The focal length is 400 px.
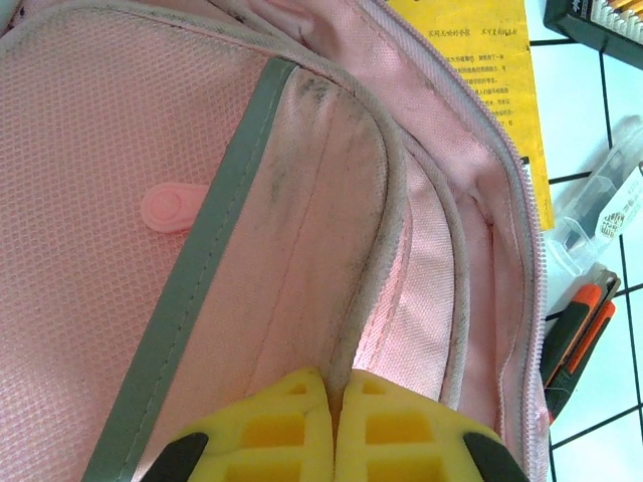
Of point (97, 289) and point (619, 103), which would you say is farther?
point (619, 103)

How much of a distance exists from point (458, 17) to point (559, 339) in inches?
9.19

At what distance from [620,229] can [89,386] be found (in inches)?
13.59

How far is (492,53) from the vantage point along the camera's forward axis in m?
0.256

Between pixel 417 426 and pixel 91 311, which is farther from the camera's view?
pixel 91 311

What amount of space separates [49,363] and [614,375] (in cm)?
38.7

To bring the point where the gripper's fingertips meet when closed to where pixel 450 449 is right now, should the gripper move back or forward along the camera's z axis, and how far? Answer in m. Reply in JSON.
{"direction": "back", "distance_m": 0.034}

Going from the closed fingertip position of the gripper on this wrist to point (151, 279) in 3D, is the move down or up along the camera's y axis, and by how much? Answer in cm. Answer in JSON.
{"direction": "up", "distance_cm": 2.4}

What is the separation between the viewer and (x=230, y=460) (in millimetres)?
57

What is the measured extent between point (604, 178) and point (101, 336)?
34.0 centimetres

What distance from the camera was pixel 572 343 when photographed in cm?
28.6

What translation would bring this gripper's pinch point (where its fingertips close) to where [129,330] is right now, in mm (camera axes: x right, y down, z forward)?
(-53, -10, 13)

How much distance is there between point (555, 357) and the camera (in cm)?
28.5

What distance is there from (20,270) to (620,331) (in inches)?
15.63

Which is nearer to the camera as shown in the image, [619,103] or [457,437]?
[457,437]

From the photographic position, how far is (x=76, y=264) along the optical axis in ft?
0.357

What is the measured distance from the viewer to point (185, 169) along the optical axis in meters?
0.107

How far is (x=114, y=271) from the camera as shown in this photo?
108 millimetres

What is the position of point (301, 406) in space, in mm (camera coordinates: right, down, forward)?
(-3, 30, 72)

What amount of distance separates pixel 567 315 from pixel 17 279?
0.328 metres

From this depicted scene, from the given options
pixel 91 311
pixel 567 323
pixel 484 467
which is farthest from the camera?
pixel 567 323

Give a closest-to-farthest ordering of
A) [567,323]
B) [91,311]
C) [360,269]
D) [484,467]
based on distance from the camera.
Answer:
[484,467] < [360,269] < [91,311] < [567,323]

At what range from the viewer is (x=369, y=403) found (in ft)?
0.240

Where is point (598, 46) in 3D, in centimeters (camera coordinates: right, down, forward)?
(21.0, -14.8, 29.7)

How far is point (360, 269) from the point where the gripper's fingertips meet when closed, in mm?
30

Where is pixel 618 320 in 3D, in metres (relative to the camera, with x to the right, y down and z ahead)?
(0.244, 0.063, 0.321)

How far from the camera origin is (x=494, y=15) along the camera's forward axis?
255 mm
